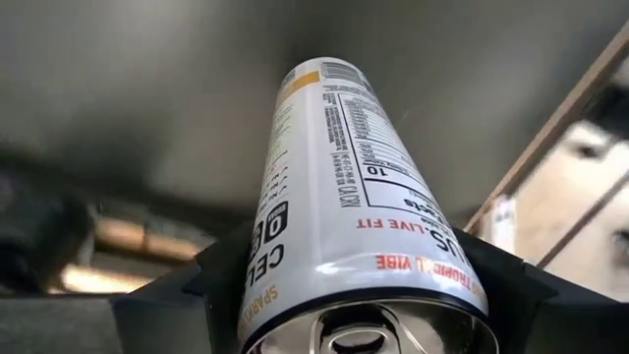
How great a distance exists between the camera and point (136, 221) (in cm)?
27.3

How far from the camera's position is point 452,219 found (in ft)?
1.08

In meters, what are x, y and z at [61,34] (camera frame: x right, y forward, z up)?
(-0.159, 0.196, 0.090)

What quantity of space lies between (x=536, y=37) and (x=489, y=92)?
49mm

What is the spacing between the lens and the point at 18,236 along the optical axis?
0.18 meters

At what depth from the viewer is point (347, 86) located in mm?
134

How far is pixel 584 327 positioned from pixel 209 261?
0.229 feet

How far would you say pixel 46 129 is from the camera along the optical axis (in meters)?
0.22

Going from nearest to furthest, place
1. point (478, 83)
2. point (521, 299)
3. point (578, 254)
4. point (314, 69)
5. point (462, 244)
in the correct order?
point (521, 299)
point (462, 244)
point (314, 69)
point (478, 83)
point (578, 254)

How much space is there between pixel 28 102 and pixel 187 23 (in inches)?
4.83

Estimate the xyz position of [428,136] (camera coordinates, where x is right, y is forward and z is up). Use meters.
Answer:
(0.095, 0.273, 0.038)

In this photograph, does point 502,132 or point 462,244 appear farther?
point 502,132

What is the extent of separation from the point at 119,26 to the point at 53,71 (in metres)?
0.06

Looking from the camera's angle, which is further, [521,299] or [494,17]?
[494,17]

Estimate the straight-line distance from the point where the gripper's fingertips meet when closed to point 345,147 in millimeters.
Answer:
34

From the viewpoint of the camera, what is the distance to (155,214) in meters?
0.27

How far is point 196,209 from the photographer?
0.906ft

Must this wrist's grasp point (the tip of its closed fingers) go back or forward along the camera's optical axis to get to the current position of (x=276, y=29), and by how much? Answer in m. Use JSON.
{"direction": "forward", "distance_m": 0.102}

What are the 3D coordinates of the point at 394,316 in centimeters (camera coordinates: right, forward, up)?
(1.6, 6.4, -2.7)

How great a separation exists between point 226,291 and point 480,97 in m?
0.26

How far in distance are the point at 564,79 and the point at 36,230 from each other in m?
0.40

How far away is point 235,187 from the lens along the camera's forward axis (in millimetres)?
271

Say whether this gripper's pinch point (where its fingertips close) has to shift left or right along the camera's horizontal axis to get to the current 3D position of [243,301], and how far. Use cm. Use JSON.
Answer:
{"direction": "left", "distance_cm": 2.7}

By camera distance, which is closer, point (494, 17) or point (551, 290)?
point (551, 290)

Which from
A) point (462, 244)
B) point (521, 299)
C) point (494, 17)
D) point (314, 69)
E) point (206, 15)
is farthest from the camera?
point (494, 17)

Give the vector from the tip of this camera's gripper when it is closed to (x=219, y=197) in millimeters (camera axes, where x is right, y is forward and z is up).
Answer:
(-94, 164, 5)

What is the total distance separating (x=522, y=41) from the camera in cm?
24.1
